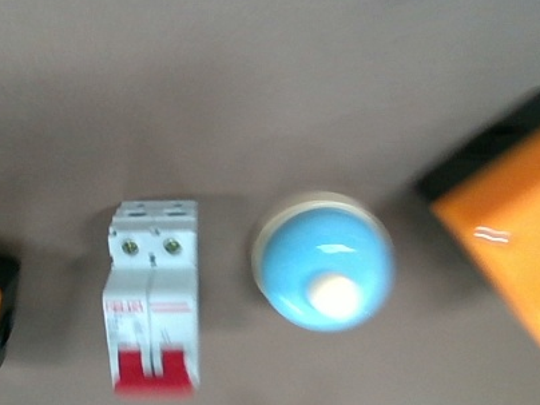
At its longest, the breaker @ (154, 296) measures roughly 9 cm.
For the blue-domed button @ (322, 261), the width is 6 cm.
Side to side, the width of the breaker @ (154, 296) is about 4 cm.
